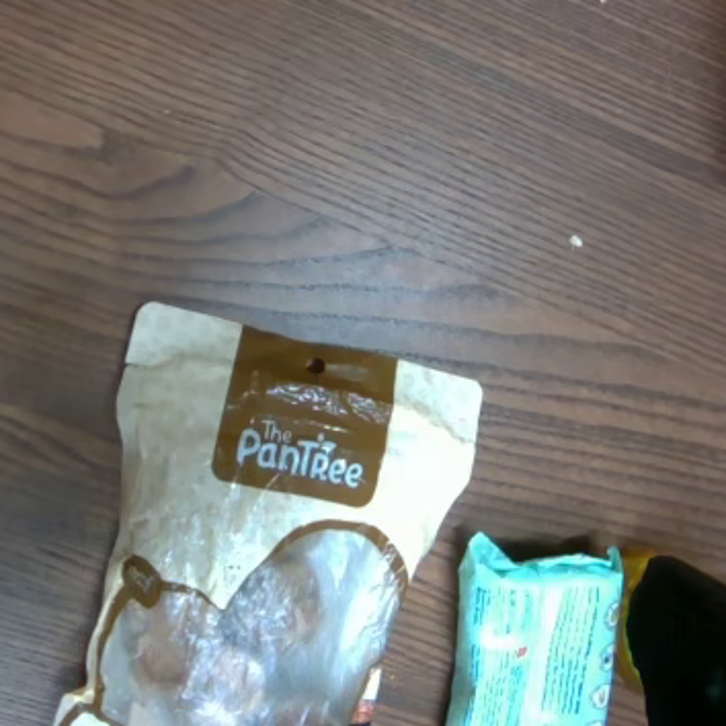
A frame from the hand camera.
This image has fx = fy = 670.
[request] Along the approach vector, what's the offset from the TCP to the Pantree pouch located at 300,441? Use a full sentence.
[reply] For the fingertips to be even with the Pantree pouch located at 300,441, the arm must advance 15.7 cm.
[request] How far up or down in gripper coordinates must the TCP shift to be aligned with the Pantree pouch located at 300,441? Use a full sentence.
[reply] The TCP, moving up or down in the gripper's frame to center on the Pantree pouch located at 300,441, needs to go 7.7 cm down.
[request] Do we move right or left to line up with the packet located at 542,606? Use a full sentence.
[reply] For alignment with the packet located at 542,606, the direction of travel is right.
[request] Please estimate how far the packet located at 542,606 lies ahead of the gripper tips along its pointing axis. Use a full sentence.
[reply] For the fingertips to be even with the packet located at 542,606, the arm must advance 14.2 cm.
